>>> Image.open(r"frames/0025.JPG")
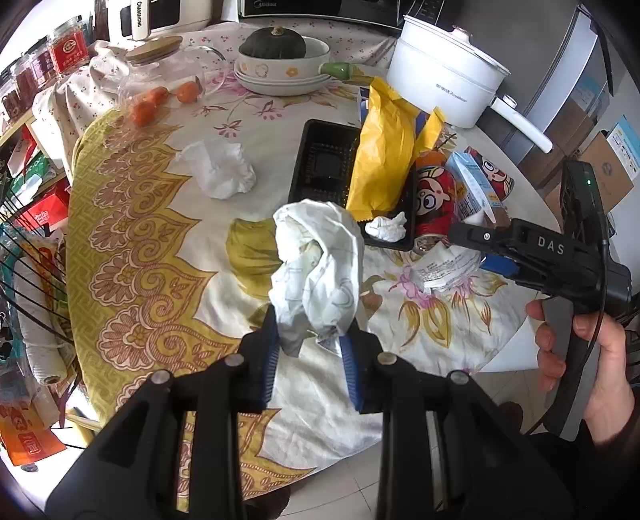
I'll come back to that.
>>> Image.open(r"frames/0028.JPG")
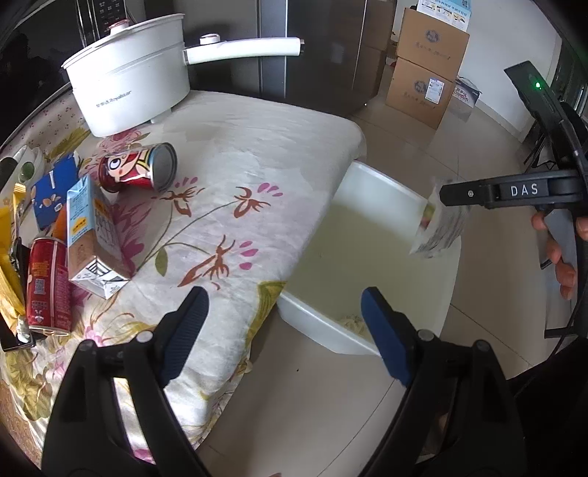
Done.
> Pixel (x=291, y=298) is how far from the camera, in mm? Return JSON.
{"result_mm": 202}
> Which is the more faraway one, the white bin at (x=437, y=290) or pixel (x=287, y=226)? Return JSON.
{"result": "white bin at (x=437, y=290)"}
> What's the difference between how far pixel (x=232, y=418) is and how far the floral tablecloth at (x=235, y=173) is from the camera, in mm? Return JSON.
{"result_mm": 96}
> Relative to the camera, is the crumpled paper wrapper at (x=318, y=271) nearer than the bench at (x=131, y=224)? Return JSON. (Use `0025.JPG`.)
{"result": true}
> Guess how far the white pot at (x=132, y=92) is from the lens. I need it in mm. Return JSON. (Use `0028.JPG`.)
{"result_mm": 229}
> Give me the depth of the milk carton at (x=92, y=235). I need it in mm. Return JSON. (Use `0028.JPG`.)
{"result_mm": 121}
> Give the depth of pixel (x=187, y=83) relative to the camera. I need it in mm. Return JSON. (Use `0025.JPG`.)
{"result_mm": 283}
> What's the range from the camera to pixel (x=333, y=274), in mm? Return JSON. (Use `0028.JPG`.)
{"result_mm": 476}
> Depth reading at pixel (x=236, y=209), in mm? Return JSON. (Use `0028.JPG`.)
{"result_mm": 195}
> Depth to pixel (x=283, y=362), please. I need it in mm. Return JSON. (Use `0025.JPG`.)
{"result_mm": 171}
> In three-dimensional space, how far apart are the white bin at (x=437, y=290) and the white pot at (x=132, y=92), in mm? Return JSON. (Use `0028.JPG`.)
{"result_mm": 500}
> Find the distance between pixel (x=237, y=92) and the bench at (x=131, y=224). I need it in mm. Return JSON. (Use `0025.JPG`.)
{"result_mm": 272}
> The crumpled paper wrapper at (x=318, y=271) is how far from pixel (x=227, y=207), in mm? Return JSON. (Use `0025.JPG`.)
{"result_mm": 163}
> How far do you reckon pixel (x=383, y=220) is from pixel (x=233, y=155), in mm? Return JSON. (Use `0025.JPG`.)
{"result_mm": 148}
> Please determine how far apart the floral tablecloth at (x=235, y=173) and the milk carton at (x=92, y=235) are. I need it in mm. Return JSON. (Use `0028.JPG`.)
{"result_mm": 149}
